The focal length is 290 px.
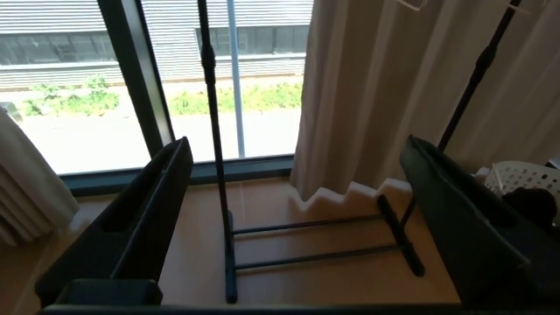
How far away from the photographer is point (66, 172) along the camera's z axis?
4.746ft

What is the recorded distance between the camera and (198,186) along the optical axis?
1.47 meters

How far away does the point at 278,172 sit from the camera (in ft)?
4.89

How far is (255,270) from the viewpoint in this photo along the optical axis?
1132 millimetres

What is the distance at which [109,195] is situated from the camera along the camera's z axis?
55.46 inches

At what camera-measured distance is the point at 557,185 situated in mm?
1142
